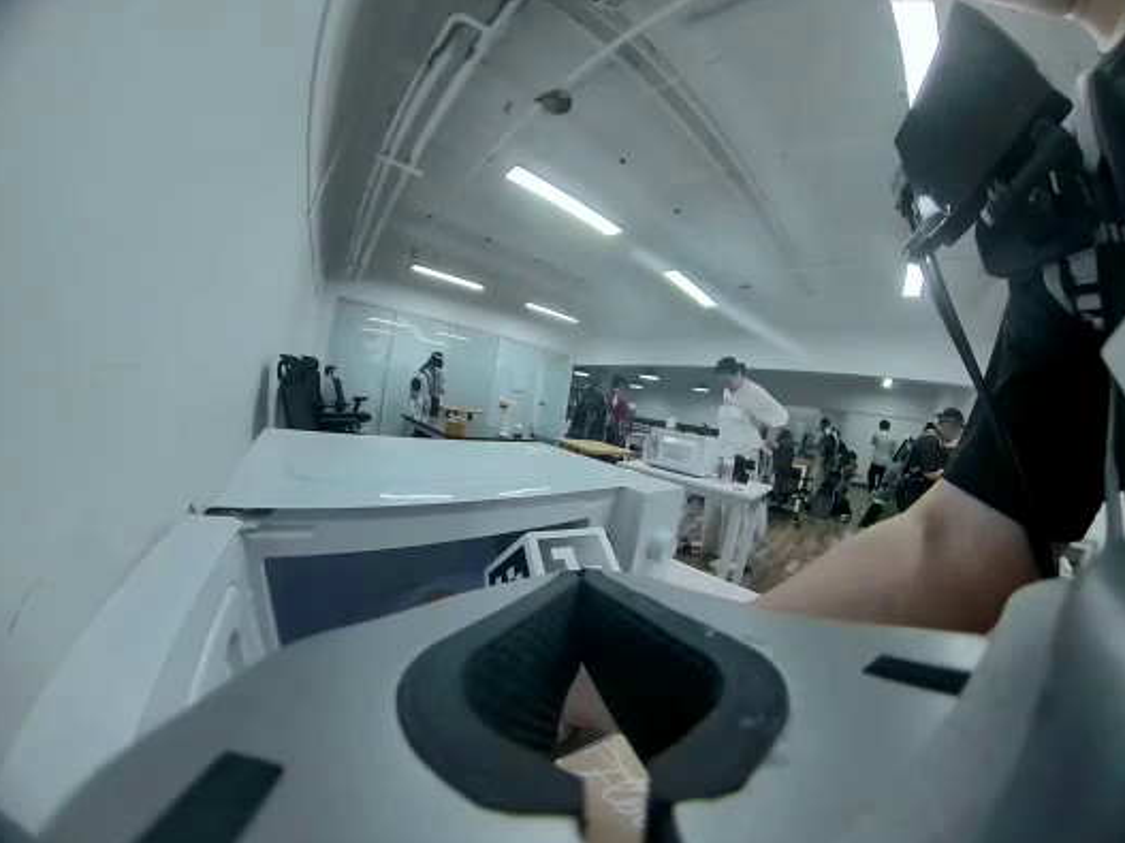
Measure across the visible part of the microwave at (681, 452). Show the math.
Physical span ~ 45.8 cm
Edges: (646, 446), (717, 459)
Apparent span = sqrt((717 - 646)**2 + (459 - 446)**2) = 72 px
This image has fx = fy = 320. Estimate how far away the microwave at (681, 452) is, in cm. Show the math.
Depth = focal length * physical span / apparent span = 320 * 45.8 / 72 = 203.6 cm
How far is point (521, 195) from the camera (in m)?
3.522
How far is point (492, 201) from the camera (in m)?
3.707
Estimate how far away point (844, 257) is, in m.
2.963
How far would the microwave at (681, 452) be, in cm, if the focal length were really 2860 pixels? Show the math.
Depth = focal length * physical span / apparent span = 2860 * 45.8 / 72 = 1819.3 cm
